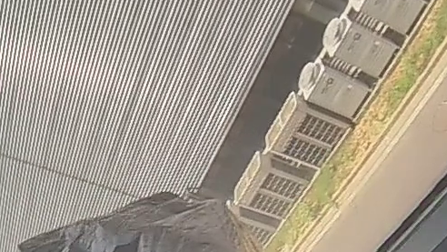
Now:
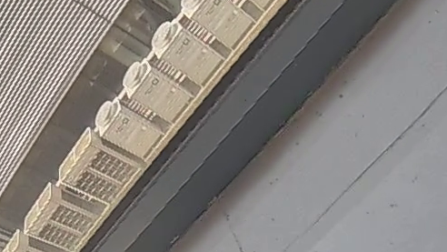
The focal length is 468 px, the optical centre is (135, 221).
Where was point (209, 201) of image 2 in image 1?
out of view
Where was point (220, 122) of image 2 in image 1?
out of view
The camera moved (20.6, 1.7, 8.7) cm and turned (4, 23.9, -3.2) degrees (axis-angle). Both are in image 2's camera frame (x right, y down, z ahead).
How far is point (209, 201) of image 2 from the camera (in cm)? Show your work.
In image 1: out of view, so can't triangulate
Depth ≈ 61.5 cm
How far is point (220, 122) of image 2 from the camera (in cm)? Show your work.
In image 1: out of view, so can't triangulate
Depth ≈ 58.2 cm
